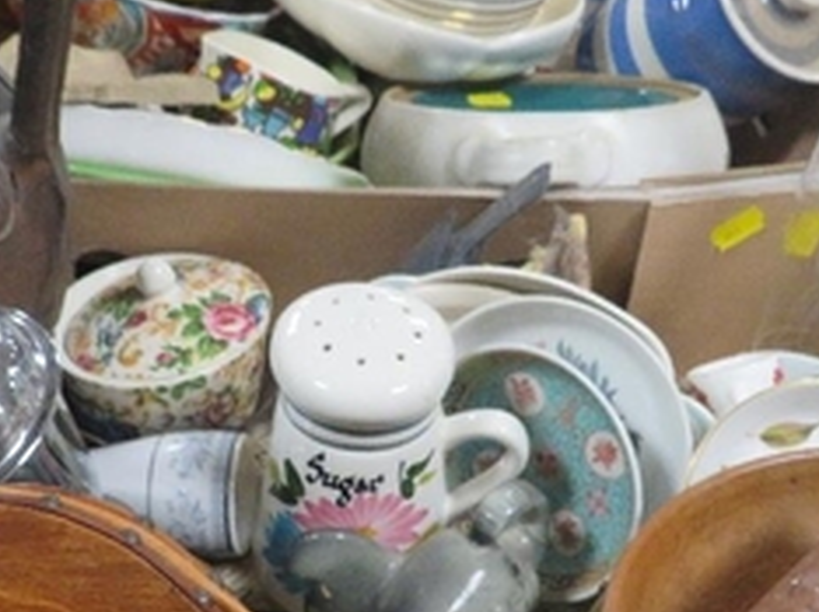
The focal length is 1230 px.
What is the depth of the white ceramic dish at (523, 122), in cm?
92.3
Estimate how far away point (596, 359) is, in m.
0.711
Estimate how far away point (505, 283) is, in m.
0.729
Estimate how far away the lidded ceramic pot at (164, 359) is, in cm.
75.3
